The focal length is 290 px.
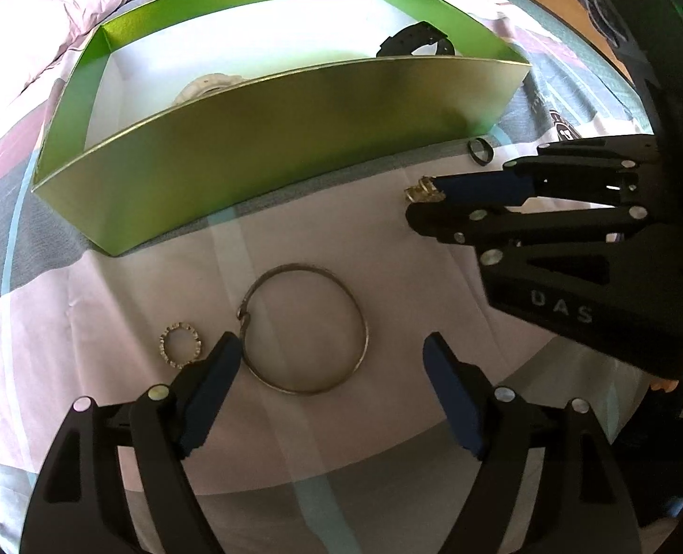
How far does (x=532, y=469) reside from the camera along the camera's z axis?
0.112 metres

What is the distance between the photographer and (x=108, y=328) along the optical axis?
0.374 feet

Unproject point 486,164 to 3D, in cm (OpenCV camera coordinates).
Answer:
(10.2, -7.7, 17.3)

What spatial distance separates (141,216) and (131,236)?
17 mm

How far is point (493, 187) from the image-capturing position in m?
0.121

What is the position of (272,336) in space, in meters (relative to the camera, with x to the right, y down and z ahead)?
(-0.031, 0.027, 0.127)

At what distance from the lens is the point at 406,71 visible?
0.336ft

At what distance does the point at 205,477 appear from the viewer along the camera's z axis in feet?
0.328

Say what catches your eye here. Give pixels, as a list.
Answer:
- small studded ring (180, 324)
- pink duvet (61, 11)
- thin metal bangle (301, 266)

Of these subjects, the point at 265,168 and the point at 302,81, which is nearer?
the point at 302,81

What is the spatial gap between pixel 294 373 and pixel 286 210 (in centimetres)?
8.1

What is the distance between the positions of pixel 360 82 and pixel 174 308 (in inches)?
5.26

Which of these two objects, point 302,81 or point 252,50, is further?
point 252,50

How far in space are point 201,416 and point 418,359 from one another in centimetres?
9.7

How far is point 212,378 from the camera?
0.082 metres

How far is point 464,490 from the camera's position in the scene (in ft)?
0.359

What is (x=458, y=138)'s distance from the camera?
0.179 m

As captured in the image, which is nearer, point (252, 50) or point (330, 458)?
point (330, 458)
